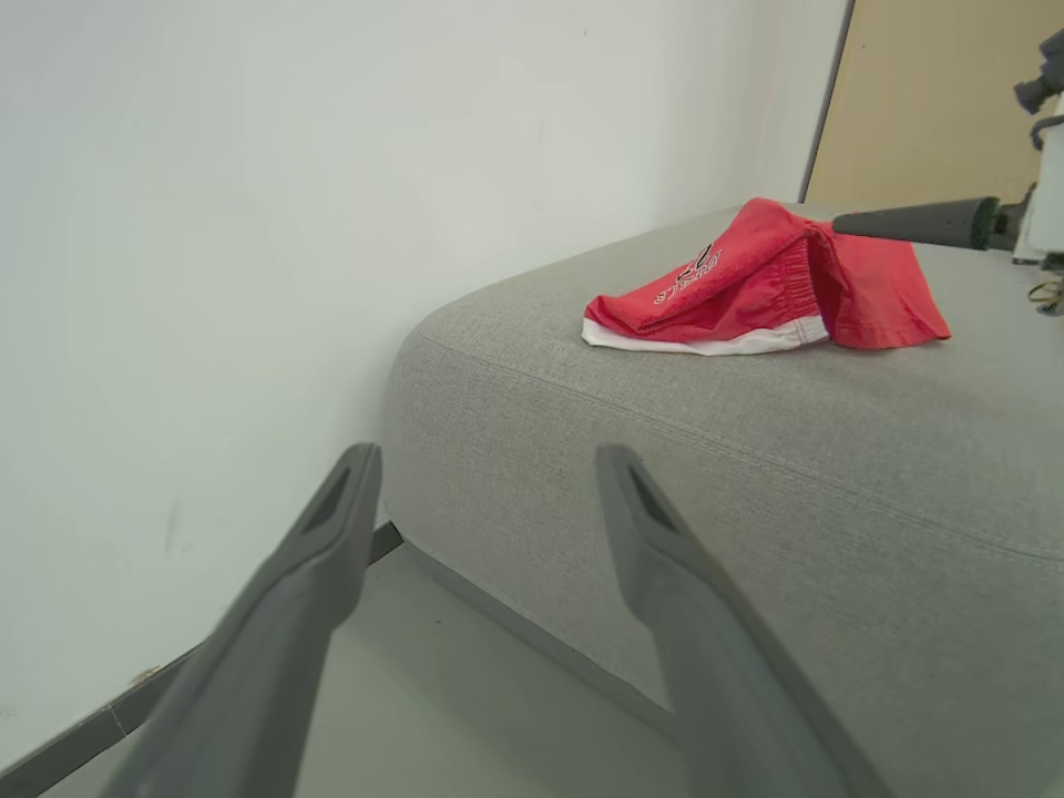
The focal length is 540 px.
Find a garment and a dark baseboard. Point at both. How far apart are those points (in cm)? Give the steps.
Garment: pixel (791, 284), depth ~ 35.8 cm
Dark baseboard: pixel (116, 718), depth ~ 45.7 cm
Offset in the image plane ~ 64.1 cm
Depth offset = 45.7 - 35.8 = 9.9 cm
Straight-line distance = sqrt(offset in the image plane**2 + depth offset**2) = sqrt(64.1**2 + 9.9**2) = 64.9 cm
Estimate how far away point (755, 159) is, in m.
1.158
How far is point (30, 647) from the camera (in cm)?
39.0
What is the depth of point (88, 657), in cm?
42.7
